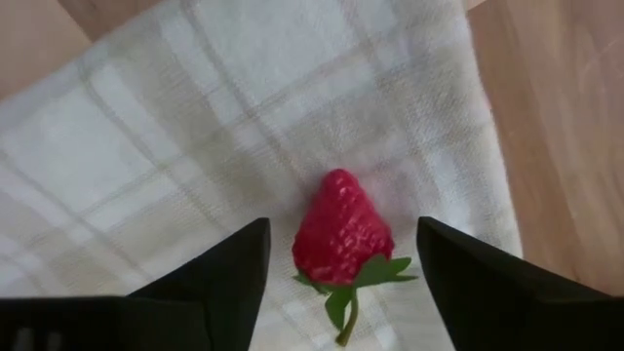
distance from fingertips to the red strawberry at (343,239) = 0.019 meters
